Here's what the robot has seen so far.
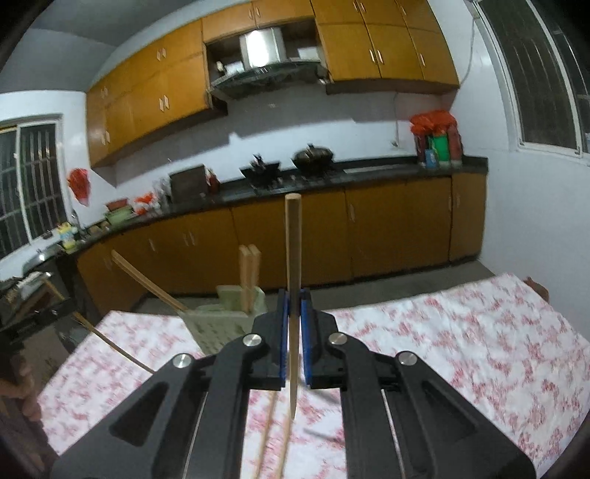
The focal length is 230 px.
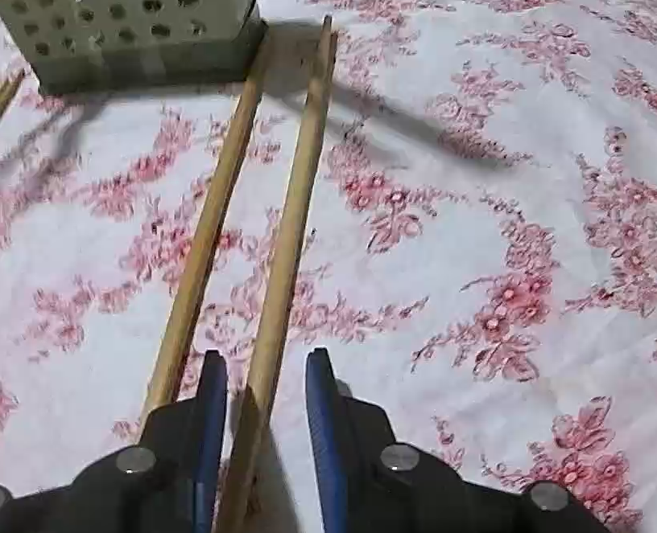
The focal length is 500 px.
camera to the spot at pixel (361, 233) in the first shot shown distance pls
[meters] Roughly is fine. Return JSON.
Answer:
{"result_m": 1.5}
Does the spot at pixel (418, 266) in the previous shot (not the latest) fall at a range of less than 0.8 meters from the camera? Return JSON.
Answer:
{"result": false}
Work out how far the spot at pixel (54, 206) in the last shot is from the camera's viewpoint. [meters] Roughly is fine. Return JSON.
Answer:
{"result_m": 0.2}
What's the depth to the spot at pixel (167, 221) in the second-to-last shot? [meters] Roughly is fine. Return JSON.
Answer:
{"result_m": 1.5}
